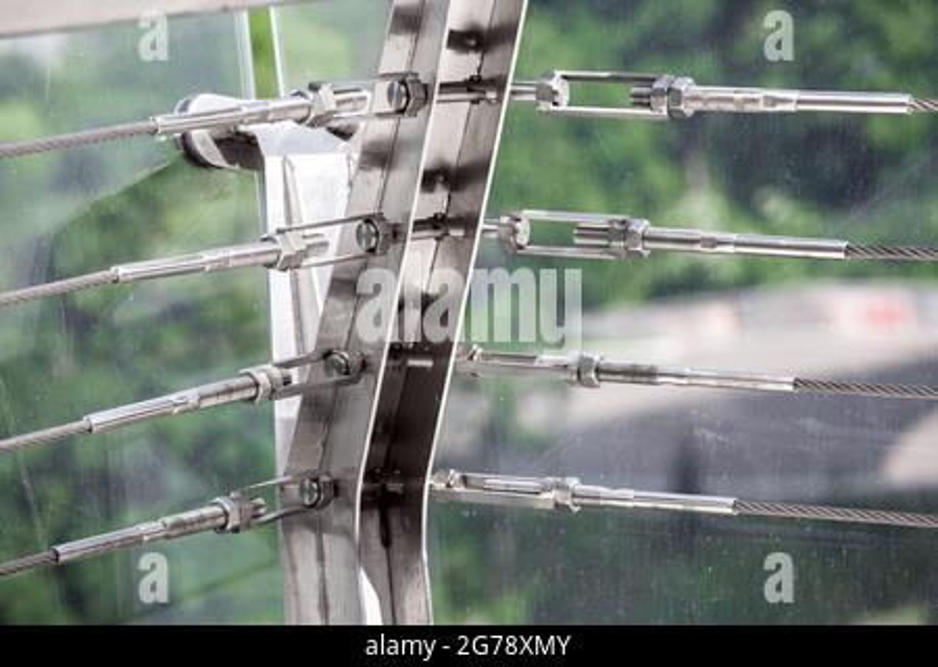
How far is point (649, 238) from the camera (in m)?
1.878
